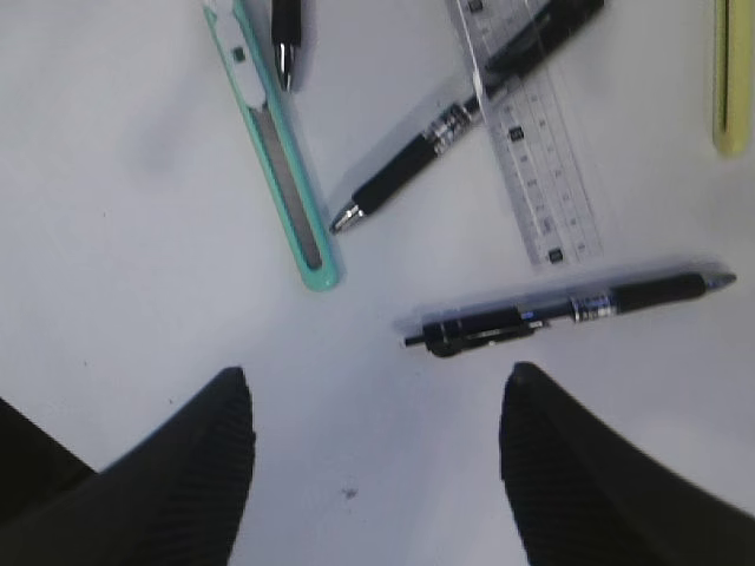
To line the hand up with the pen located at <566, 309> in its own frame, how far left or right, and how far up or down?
8.6 cm to the right / 5.1 cm down

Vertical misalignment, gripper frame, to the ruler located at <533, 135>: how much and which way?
2.2 cm up

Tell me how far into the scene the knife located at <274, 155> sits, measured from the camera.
23.3 cm

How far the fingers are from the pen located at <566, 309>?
15.6 cm

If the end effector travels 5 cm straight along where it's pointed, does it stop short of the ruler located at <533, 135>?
yes

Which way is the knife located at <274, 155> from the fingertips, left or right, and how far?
3.8 cm to the left

